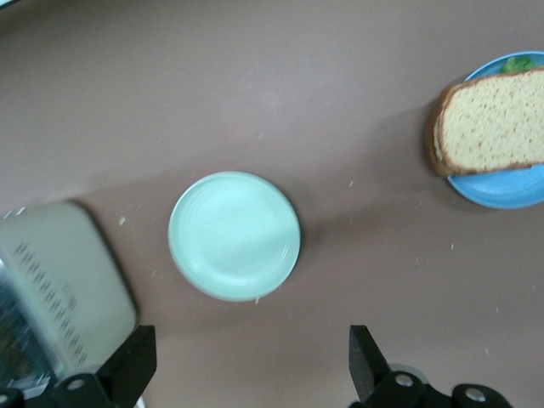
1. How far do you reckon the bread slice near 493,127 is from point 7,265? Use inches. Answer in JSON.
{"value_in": 23.1}
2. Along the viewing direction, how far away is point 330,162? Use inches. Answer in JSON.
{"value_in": 18.9}
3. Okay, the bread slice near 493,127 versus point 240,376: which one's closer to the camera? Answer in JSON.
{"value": "bread slice near 493,127"}
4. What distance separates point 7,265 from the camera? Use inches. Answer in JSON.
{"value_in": 14.5}
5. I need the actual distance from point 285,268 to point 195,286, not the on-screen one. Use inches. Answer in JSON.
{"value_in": 6.2}
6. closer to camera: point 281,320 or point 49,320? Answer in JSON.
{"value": "point 49,320"}
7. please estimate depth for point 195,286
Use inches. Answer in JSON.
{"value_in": 21.5}
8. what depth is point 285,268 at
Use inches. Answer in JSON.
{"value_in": 19.9}
